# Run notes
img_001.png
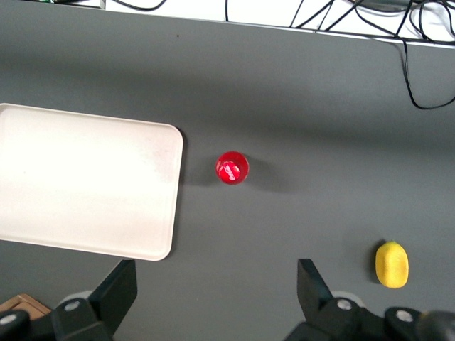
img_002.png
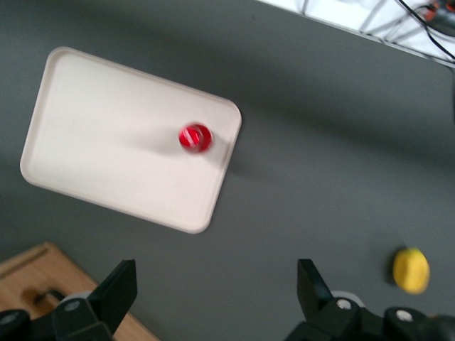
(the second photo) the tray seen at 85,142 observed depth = 53 centimeters
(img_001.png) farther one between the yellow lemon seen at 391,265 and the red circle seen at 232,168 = the yellow lemon
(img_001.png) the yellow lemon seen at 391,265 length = 9 centimeters
